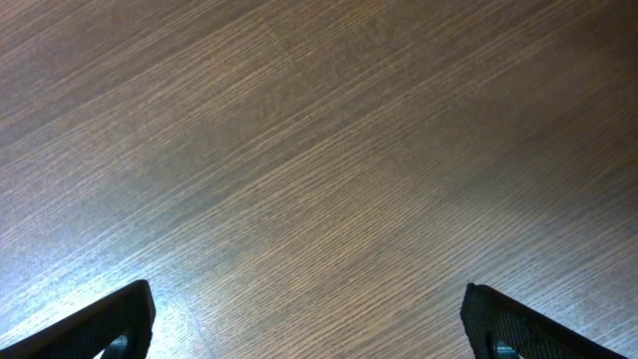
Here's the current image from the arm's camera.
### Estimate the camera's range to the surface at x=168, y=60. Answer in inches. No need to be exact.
10 inches from the camera.

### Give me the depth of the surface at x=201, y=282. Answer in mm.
It's 240 millimeters away.

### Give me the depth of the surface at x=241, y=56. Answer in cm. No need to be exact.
About 25 centimeters.

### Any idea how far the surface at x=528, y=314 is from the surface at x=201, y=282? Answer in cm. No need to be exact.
roughly 22 centimeters

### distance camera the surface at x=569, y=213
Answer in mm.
I'd say 234 millimeters.

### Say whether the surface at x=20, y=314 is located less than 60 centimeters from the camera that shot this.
yes

